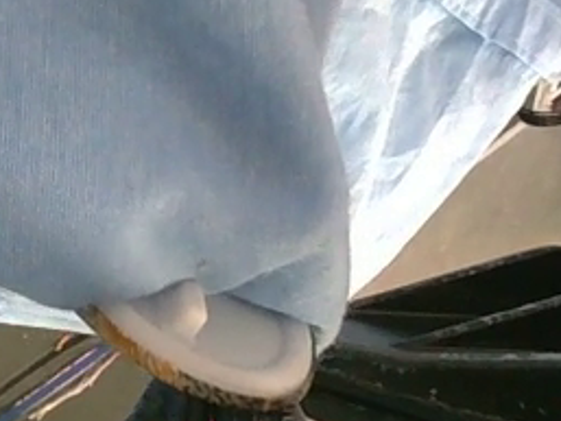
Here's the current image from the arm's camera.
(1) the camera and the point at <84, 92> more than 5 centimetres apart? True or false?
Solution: True
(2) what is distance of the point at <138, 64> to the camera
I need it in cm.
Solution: I'd say 11.0 centimetres.
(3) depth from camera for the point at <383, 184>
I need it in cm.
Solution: It's roughly 42.4 centimetres from the lens.
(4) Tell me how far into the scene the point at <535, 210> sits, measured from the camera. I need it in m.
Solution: Maybe 0.652 metres.
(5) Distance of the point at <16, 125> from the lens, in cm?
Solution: Roughly 10.5 centimetres.
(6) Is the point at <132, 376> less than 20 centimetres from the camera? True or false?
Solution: False
